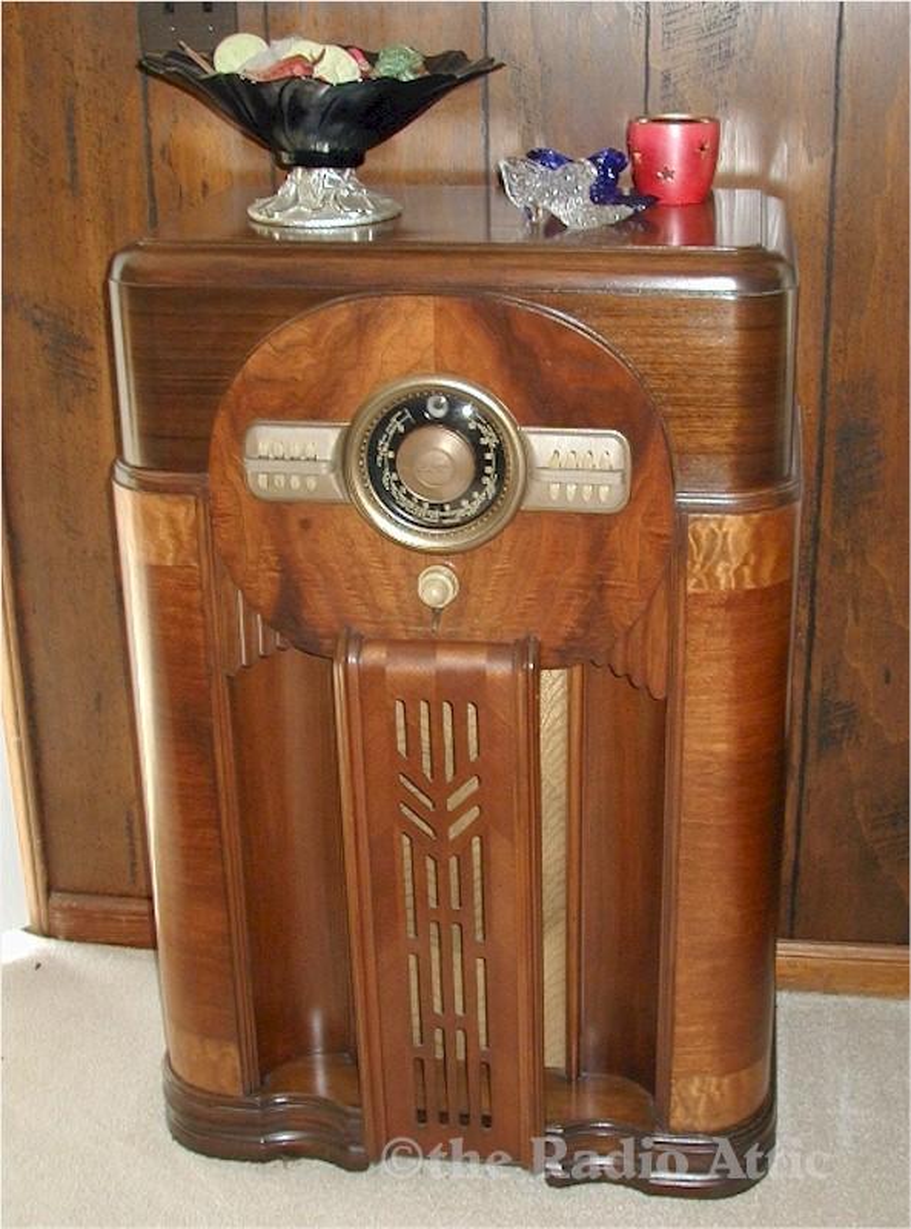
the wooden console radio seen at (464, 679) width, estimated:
0.67 meters.
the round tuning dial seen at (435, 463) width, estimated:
0.18 meters.
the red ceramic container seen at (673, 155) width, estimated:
0.11 meters.
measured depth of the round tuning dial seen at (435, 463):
2.34 meters.
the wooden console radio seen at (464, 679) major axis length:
0.99 meters.
